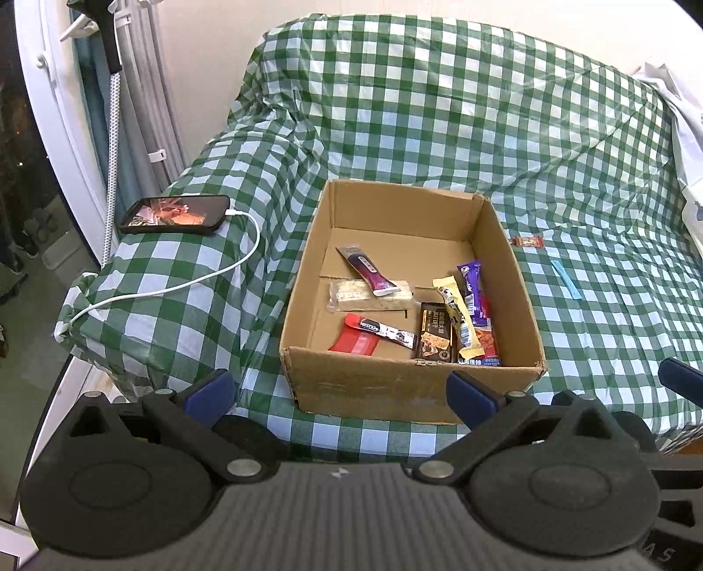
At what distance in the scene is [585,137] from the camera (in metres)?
0.573

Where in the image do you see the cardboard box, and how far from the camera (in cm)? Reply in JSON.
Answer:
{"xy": [373, 388], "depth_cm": 32.1}

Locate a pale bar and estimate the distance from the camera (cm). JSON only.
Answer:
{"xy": [371, 295], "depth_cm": 44.1}

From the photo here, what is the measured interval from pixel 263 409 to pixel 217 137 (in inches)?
21.66

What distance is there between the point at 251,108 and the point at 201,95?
282 millimetres

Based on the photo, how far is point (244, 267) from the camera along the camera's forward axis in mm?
431

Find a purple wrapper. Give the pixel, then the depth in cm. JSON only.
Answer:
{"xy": [470, 281], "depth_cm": 44.2}

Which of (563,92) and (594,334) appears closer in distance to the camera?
(594,334)

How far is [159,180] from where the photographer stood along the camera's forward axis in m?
0.762

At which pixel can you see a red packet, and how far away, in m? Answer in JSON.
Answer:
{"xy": [356, 342], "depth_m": 0.403}

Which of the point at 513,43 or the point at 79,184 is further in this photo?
the point at 79,184

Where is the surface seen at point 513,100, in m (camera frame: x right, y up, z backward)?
(0.397, 0.448, -0.583)

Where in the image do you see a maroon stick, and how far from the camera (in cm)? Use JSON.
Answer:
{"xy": [364, 270], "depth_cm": 45.9}

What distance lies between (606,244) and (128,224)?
960 millimetres

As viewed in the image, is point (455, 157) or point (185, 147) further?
point (185, 147)

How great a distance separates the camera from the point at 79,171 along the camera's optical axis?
28.37 inches

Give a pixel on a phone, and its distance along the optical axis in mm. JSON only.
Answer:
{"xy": [175, 215], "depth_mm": 385}

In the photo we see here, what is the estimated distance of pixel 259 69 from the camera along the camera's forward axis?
2.049 ft

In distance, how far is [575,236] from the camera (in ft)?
1.994

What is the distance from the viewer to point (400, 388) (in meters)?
0.316

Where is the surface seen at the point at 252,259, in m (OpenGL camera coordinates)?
(-0.129, 0.049, -0.457)

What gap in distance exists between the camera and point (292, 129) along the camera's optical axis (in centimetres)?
65.5

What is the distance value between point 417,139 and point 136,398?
2.387 ft
